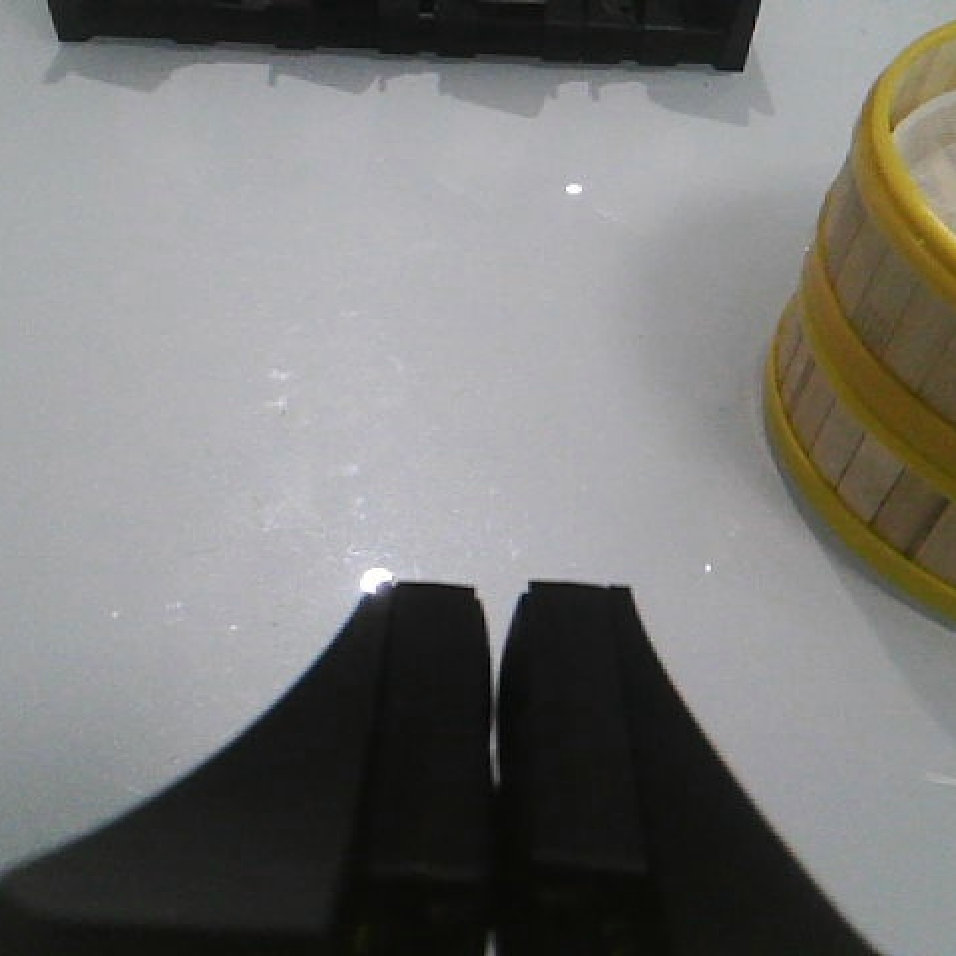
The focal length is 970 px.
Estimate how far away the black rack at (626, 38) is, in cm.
56.0
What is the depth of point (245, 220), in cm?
47.7
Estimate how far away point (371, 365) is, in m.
0.42
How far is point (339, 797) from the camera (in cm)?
7.3
